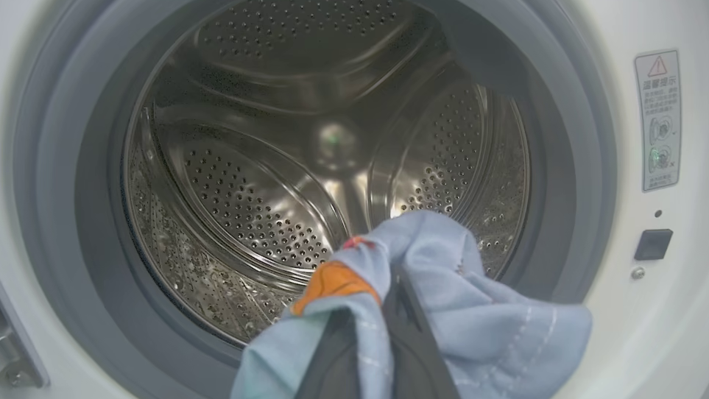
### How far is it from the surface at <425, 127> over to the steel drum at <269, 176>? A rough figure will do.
22 cm.

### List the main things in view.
Metal drum, grey door seal, white washer front, warning label, light blue cloth, dark gripper

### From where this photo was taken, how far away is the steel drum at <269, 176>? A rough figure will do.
50 cm.

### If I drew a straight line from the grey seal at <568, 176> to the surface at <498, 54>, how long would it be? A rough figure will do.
8 cm.

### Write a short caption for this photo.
Gripper holding a pale blue cloth at an open washing machine

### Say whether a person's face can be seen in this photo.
No, there is no face in view.

